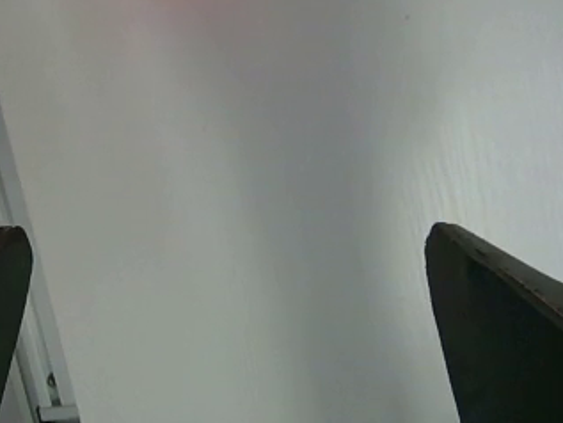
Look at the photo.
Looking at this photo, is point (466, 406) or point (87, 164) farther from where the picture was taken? Farther: point (87, 164)
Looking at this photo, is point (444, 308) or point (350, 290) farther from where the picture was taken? Farther: point (350, 290)
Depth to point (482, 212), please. Somewhere near 16 inches.
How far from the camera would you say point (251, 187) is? Its depth is about 17 inches.
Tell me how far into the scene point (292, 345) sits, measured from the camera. Depth: 18 inches.
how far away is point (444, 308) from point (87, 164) About 14 inches, straight-line.
